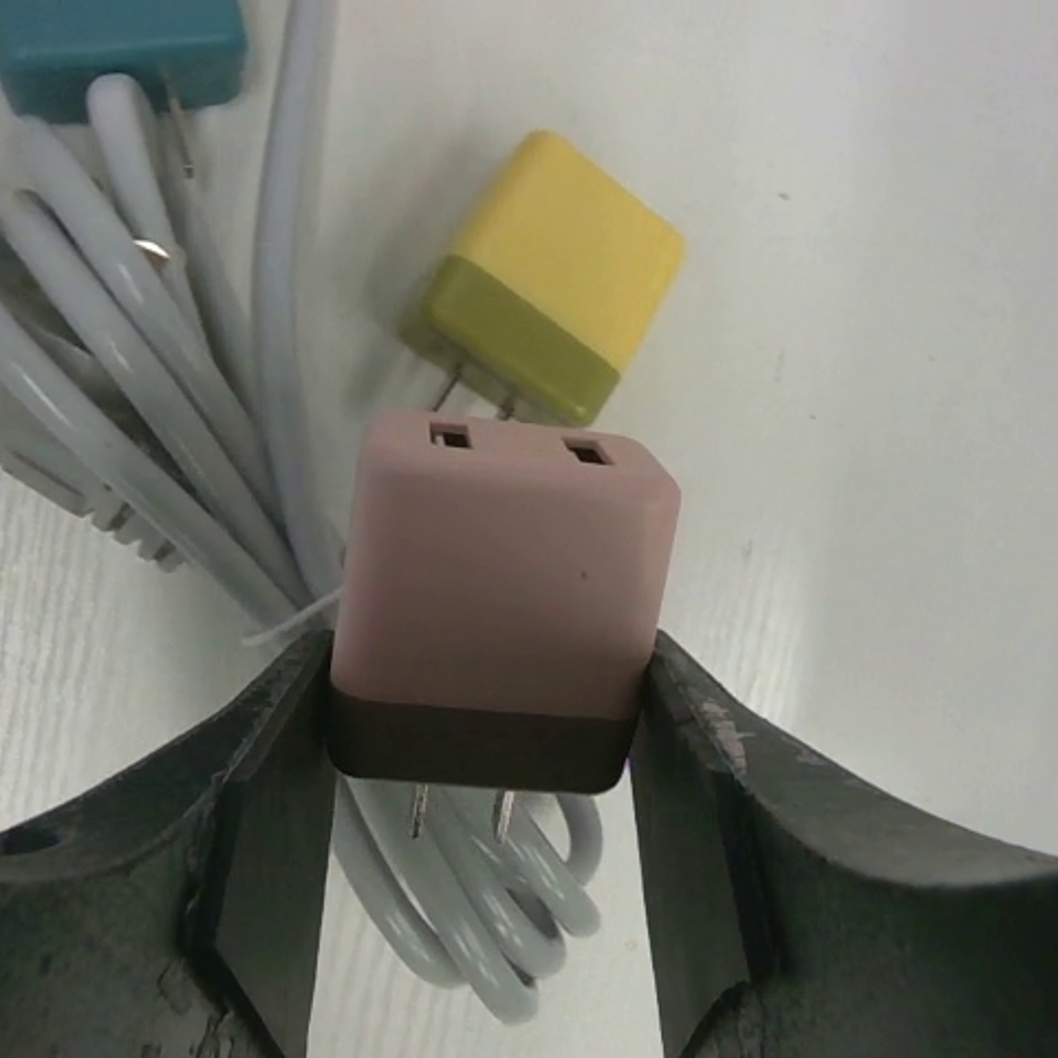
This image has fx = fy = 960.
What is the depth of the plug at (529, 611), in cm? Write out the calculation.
True span ≈ 3.9 cm
Edges: (344, 586), (656, 629)
Span in the image = √((656 − 344)² + (629 − 586)²) = 315 px
Depth = focal length × true span / span in the image = 960 × 3.9 / 315 = 11.9 cm
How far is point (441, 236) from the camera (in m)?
0.198
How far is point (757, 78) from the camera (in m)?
0.221
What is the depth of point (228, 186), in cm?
18.4
